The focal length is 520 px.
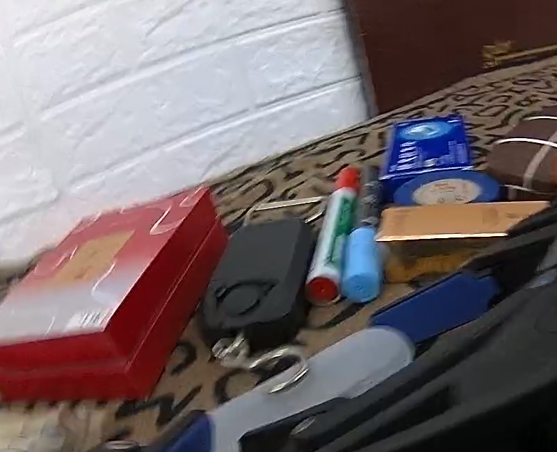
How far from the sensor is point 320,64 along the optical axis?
1.494ft

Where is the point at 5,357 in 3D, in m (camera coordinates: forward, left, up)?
(0.214, 0.129, -0.056)

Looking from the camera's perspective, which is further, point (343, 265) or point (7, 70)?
point (7, 70)

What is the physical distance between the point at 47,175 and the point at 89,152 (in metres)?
0.039

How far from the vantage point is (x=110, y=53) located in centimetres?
38.6

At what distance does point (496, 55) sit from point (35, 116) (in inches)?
17.68

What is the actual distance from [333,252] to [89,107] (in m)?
0.262

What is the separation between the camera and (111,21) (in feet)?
1.241

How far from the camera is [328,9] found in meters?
0.442

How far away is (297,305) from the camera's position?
212 mm

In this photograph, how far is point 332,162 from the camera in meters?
0.399

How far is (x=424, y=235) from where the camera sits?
0.698ft

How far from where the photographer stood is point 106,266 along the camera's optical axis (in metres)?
0.246

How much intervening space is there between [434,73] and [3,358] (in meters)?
0.444

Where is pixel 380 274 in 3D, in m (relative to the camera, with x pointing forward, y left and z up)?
(0.216, -0.043, -0.020)

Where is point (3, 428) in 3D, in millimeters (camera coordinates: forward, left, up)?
(181, 116, -78)

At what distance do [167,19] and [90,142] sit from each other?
0.117 m

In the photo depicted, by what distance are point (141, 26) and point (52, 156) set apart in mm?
125

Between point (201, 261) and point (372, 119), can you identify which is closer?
point (201, 261)

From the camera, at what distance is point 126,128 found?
1.341 ft
